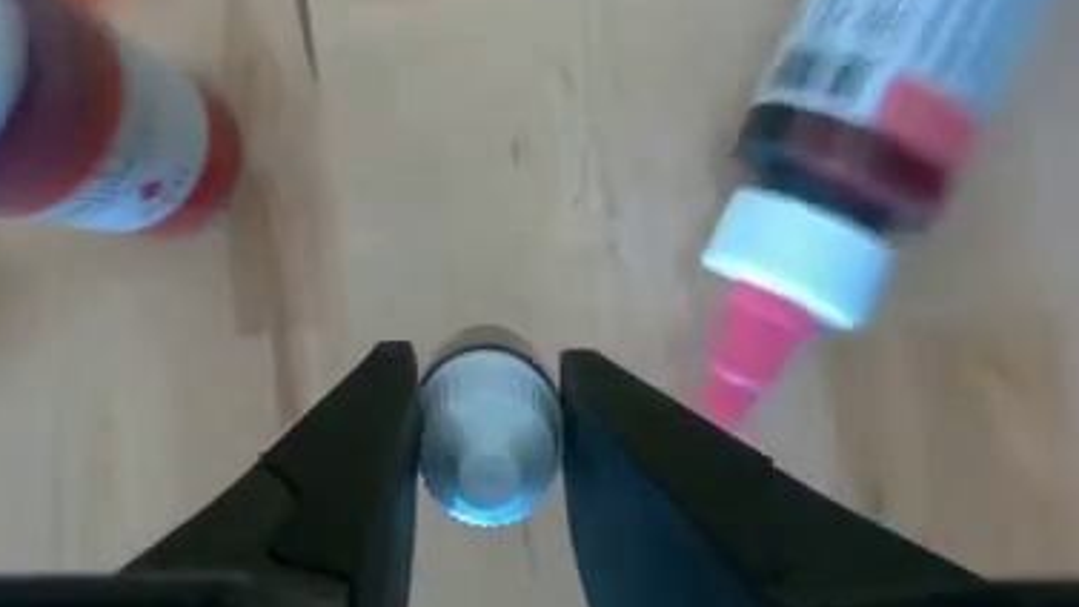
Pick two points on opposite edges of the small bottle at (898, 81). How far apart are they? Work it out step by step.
Physical size ≈ 3.2 cm
Edges: (791, 28), (977, 121)
Apparent size = √((977 − 791)² + (121 − 28)²) = 208 px
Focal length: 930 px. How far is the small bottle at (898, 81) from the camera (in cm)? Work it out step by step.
Depth = focal length × physical size / apparent size = 930 × 3.2 / 208 = 14.3 cm
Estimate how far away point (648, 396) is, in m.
0.091
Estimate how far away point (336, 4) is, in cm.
18.8
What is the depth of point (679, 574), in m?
0.070
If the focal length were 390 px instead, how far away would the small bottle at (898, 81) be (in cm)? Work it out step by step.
Depth = focal length × physical size / apparent size = 390 × 3.2 / 208 = 6.0 cm
